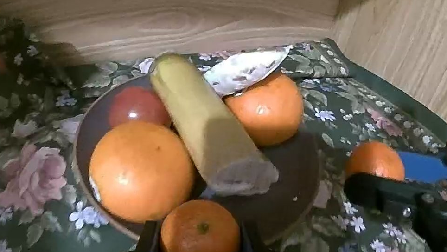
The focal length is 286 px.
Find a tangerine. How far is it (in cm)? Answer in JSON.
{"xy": [200, 239], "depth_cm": 10.1}
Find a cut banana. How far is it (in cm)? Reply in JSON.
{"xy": [201, 121], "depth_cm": 16.2}
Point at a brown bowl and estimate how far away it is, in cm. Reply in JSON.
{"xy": [294, 189], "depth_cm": 20.3}
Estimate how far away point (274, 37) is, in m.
0.387
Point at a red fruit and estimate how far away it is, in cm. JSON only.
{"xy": [139, 105], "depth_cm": 19.0}
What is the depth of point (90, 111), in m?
0.222
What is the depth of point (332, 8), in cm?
38.5
